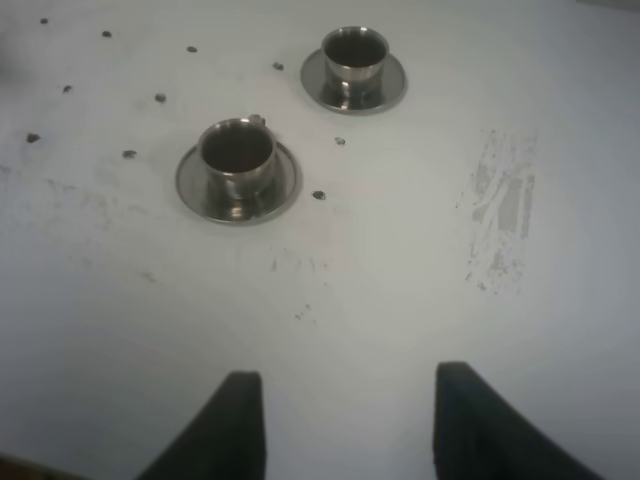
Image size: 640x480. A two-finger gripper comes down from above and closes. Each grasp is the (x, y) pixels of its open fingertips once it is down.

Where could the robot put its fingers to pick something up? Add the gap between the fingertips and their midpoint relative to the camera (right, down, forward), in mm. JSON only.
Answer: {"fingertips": [[309, 71], [397, 76]], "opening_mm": 79, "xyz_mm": [28, -150, 549]}

